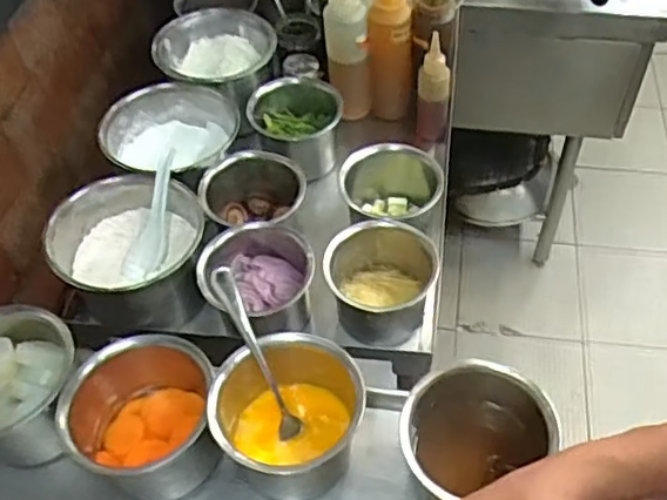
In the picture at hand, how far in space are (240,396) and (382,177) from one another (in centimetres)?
36.9

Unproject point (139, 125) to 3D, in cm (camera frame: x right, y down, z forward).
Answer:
(-24.2, -15.6, 91.7)

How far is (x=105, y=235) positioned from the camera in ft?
2.69

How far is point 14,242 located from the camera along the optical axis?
3.541 feet

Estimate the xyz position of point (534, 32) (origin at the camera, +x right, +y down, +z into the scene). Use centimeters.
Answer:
(37.1, -40.0, 128.2)

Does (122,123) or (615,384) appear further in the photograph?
(615,384)

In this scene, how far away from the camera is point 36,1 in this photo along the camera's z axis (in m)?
1.07

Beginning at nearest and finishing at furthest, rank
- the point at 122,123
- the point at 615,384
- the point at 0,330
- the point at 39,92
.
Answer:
the point at 0,330 < the point at 122,123 < the point at 39,92 < the point at 615,384

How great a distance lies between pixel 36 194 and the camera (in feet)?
3.69

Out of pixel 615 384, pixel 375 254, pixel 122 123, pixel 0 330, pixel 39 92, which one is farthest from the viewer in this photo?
pixel 615 384

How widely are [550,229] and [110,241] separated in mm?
1276

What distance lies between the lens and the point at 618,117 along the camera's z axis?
56.33 inches

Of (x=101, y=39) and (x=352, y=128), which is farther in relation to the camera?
(x=101, y=39)

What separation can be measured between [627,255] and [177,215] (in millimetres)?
1401

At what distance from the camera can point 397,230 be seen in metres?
0.78

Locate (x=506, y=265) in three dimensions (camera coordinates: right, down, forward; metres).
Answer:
(0.452, 0.042, 1.808)

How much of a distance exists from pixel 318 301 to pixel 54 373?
30.6 cm

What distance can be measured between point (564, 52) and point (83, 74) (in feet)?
2.78

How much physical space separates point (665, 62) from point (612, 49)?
118.1 centimetres

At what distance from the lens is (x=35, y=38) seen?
1075 millimetres

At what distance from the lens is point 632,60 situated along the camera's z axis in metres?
1.33

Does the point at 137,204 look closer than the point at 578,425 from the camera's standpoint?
Yes

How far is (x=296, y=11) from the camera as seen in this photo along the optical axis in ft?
3.40
